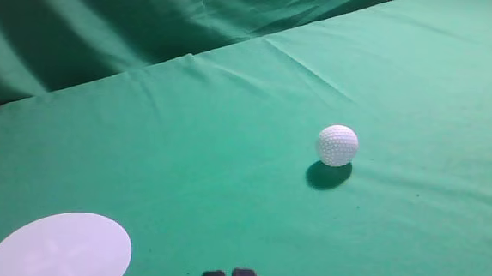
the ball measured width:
0.038 m
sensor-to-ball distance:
0.392 m
